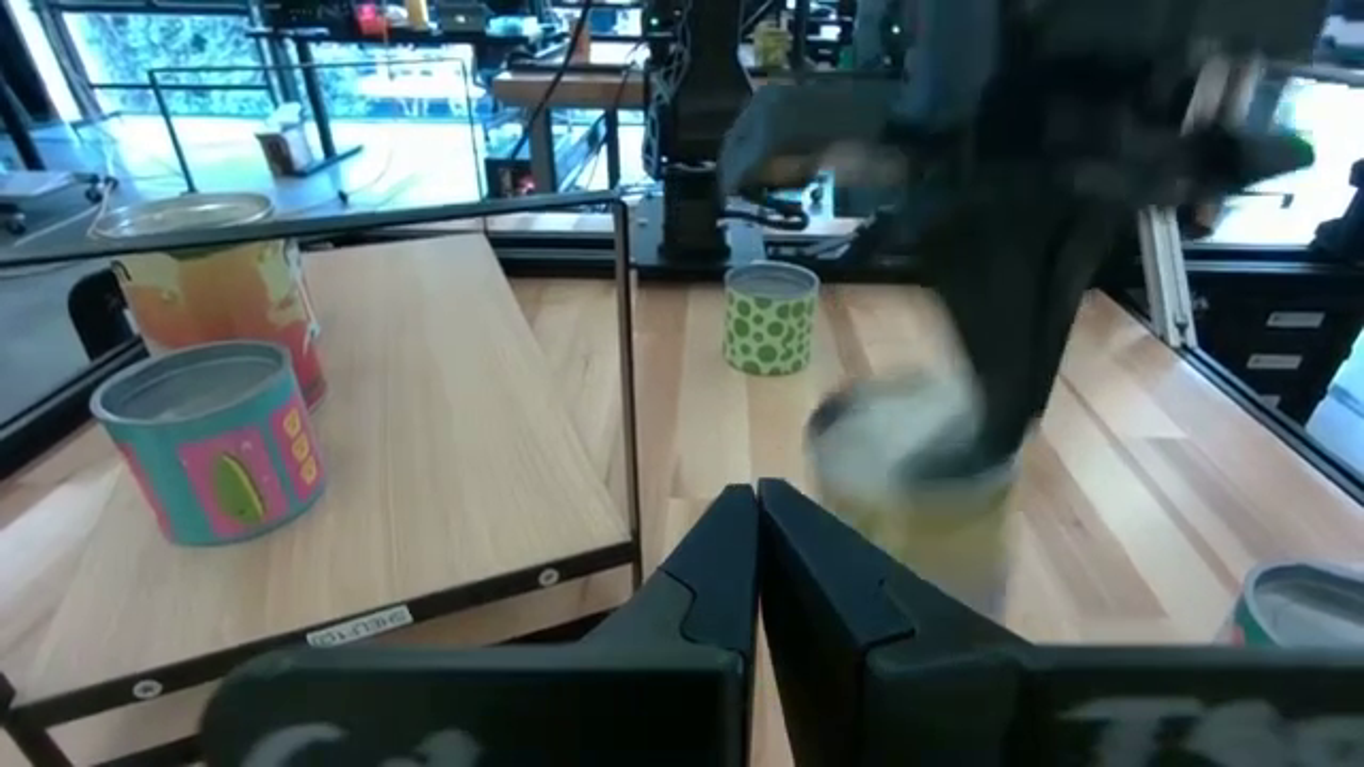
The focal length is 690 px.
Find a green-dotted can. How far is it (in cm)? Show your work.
Location: (770, 288)
Edges: (768, 374), (772, 263)
Apparent span = √((772 − 768)² + (374 − 263)²) = 111 px
Real span ≈ 7.8 cm
Distance from the camera = focal length × real span / apparent span = 690 × 7.8 / 111 = 48.5 cm
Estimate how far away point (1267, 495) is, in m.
0.367
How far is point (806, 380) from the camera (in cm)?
46.3
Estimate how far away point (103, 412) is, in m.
0.239
